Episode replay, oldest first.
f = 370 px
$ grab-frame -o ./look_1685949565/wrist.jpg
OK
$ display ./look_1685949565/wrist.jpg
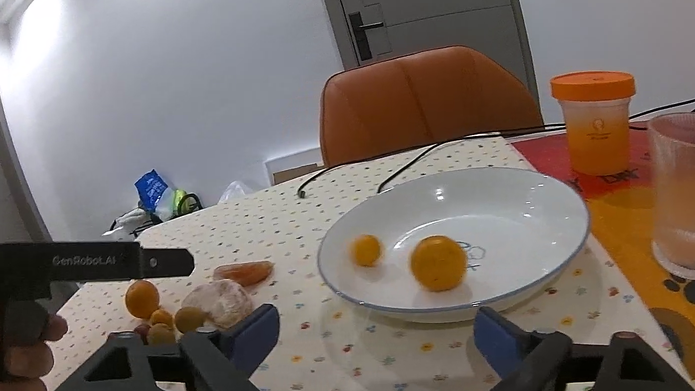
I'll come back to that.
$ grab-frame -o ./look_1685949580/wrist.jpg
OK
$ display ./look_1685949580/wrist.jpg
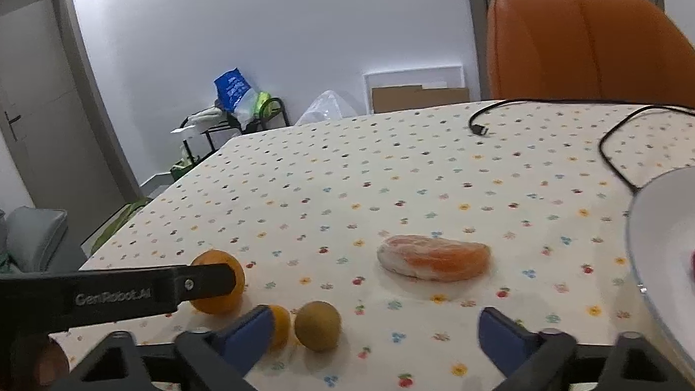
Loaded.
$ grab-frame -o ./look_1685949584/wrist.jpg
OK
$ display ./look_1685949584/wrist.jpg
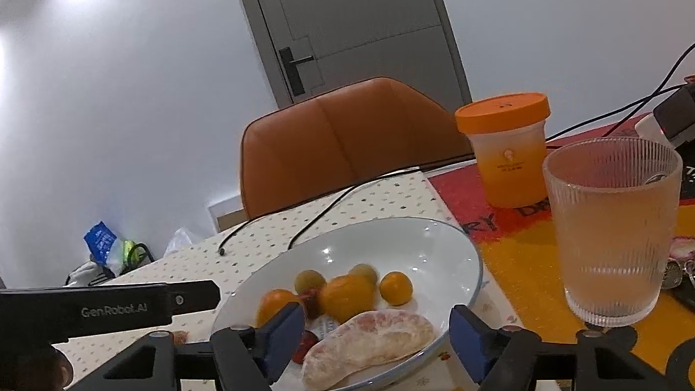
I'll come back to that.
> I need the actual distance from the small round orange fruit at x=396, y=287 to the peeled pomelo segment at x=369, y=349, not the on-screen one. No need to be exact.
2 in
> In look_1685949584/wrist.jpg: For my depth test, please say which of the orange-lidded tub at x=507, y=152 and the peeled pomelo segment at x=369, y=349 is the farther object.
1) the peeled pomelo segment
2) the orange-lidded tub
2)
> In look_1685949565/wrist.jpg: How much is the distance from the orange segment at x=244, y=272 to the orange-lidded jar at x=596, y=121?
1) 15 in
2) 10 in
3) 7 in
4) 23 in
1)
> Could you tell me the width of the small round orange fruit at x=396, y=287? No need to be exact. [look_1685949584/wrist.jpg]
1 in
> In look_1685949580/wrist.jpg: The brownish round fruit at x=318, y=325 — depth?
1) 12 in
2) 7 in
2)
